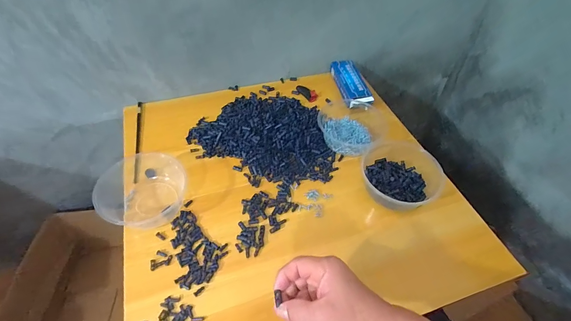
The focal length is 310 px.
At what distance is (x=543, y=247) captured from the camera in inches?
31.07

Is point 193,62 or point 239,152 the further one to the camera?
point 193,62

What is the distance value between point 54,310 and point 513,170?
50.05 inches

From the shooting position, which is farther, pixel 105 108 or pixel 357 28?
pixel 357 28

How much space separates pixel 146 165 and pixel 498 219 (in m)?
0.954

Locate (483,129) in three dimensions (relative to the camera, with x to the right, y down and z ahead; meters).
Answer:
(0.556, -0.086, 0.865)

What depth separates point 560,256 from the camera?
0.755 metres

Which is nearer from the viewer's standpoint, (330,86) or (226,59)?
(226,59)

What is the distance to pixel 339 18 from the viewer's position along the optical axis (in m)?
0.724

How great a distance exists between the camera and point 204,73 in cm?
69.9

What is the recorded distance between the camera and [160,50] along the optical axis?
0.632m

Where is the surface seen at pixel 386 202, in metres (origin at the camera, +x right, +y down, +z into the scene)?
(0.167, 0.069, 0.507)

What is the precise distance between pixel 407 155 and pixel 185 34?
500 millimetres

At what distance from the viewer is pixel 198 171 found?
0.592 m

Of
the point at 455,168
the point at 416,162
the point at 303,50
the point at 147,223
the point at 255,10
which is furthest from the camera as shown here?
the point at 455,168

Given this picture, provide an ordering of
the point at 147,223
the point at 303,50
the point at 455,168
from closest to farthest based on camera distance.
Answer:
the point at 147,223
the point at 303,50
the point at 455,168

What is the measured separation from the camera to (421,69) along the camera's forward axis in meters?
0.902

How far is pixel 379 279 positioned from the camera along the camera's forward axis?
47.5 cm

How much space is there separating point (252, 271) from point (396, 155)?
1.120ft

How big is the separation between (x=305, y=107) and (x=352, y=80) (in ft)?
0.457

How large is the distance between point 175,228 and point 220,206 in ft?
0.270

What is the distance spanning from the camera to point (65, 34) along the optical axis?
1.786 ft

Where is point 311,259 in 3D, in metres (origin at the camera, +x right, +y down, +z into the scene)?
(0.029, 0.112, 0.347)
